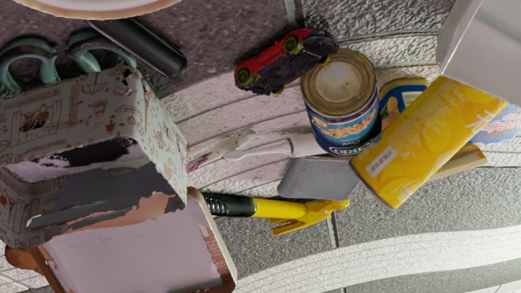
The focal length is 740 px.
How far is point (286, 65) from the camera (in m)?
0.660
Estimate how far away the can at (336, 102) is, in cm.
74.0
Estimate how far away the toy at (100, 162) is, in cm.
80.7
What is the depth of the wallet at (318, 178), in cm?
96.8
